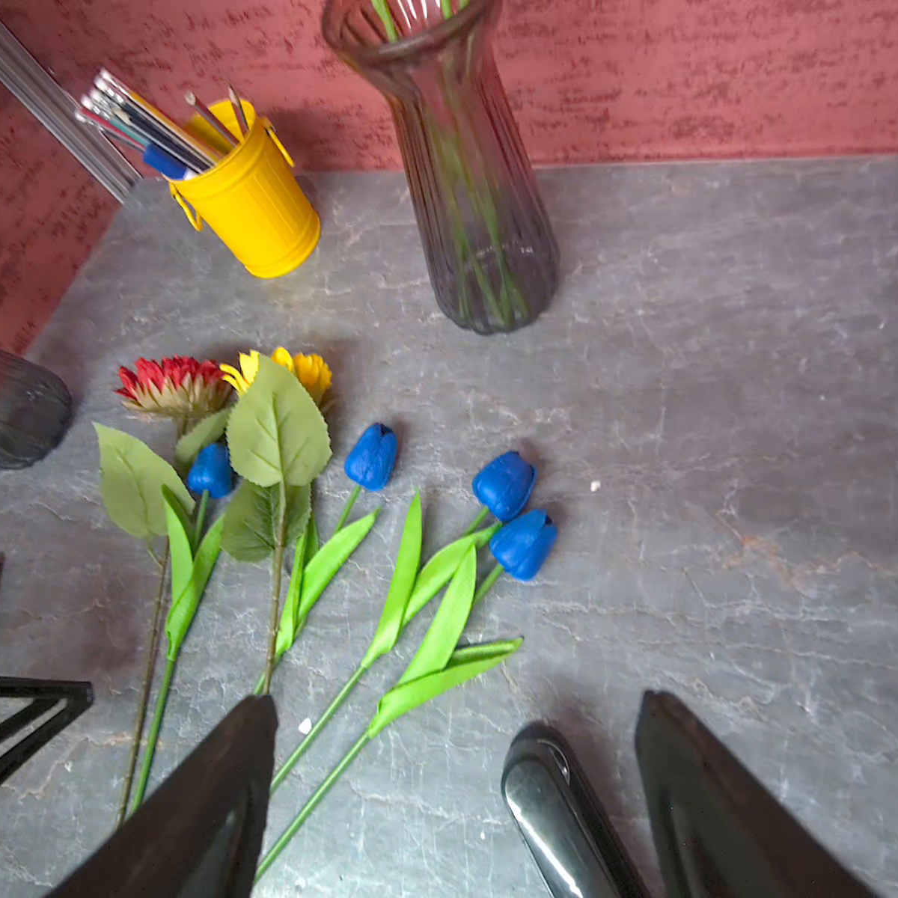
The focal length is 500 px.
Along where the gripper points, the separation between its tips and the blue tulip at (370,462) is 25.5 centimetres.
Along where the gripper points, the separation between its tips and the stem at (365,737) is 13.9 centimetres.
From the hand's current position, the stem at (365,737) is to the left.
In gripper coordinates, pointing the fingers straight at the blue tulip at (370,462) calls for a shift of 5.8 centimetres to the left and 8.9 centimetres down.
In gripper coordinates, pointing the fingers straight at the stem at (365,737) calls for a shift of 5.3 centimetres to the left and 20.5 centimetres down.
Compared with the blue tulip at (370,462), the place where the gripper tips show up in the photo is lower.
